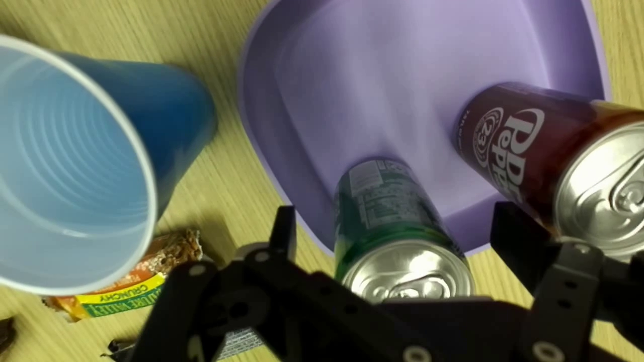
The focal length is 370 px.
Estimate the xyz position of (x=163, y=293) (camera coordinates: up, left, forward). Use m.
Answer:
(-0.030, 0.043, 0.099)

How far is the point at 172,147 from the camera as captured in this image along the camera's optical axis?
14.2 centimetres

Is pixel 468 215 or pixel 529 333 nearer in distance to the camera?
pixel 529 333

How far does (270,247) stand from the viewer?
0.124m

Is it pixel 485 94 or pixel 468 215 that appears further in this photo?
pixel 468 215

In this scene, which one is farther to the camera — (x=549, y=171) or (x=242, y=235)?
(x=242, y=235)

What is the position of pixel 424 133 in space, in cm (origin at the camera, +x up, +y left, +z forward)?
(3.0, -6.3, 23.3)

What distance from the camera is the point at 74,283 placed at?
139 mm

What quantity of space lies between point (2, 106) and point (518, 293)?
32.4 centimetres

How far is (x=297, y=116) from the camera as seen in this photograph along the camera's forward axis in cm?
23.0

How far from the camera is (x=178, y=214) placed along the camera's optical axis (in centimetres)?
25.8

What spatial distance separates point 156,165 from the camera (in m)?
0.121

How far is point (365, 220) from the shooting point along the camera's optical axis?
0.162m

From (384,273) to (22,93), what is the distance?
16.3cm

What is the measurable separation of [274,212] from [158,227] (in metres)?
0.084

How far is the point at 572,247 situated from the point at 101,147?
0.217m

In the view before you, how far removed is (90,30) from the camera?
21.6cm
